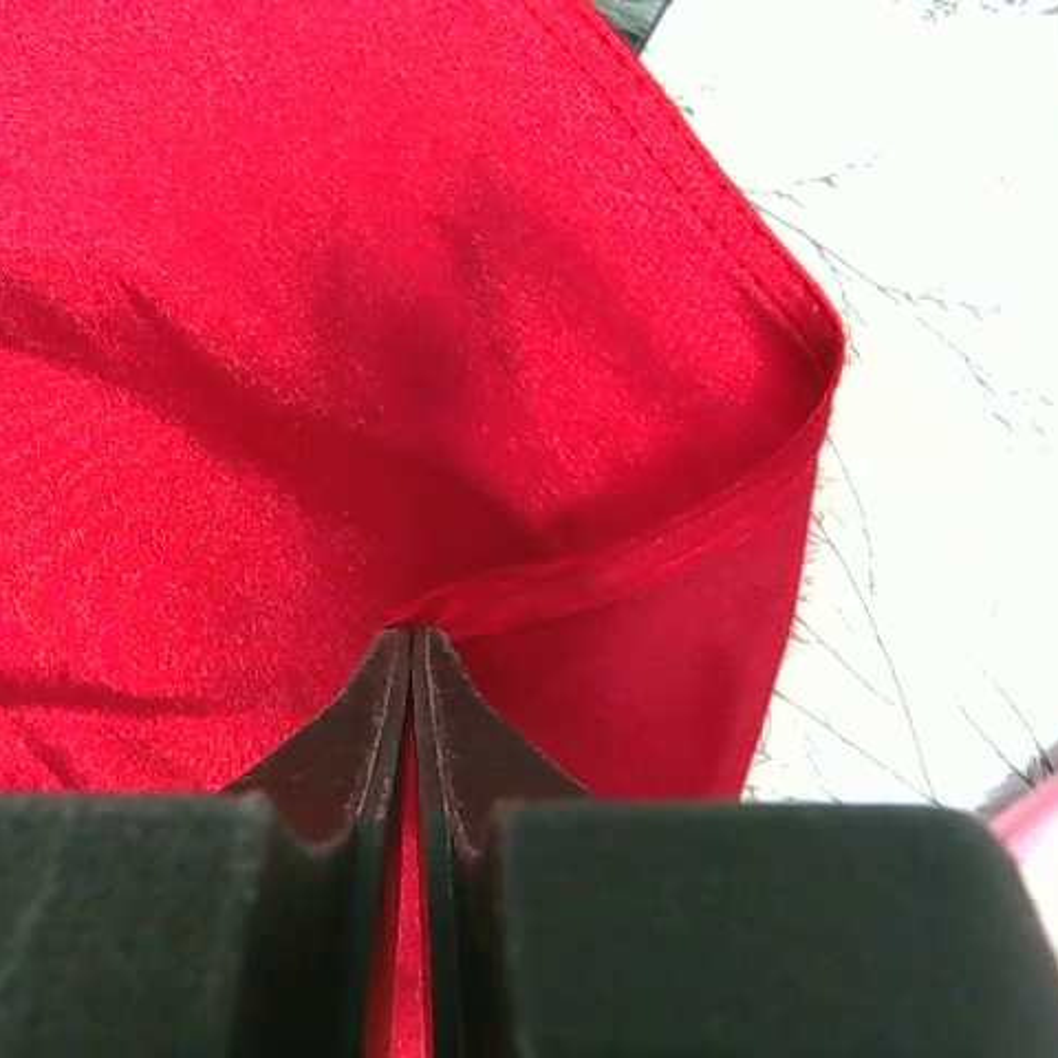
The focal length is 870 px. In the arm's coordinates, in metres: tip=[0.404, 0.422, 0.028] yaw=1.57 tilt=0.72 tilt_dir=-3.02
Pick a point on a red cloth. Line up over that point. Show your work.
Red cloth: at (170, 347)
Spot straight below the gripper: (413, 644)
Gap right in the image ~ -0.041 m
Gap up in the image ~ 0.051 m
Image right, in the arm's axes = (cos(yaw), sin(yaw)) = (cos(1.57), sin(1.57)) = (0.001, 1.000)
Image up, in the arm's axes = (-sin(yaw), cos(yaw)) = (-1.000, 0.001)
Move = gap right * image right + gap up * image up = -0.041 * (0.001, 1.000) + 0.051 * (-1.000, 0.001) = (-0.051, -0.041) m
New position = tip + move = (0.404, 0.422) + (-0.051, -0.041) = (0.353, 0.381) m
Length of the move = sqrt((-0.051)**2 + (-0.041)**2) = 0.065 m
Lined up to begin with (within 0.02 m)? 0.065 >= 0.02, so no
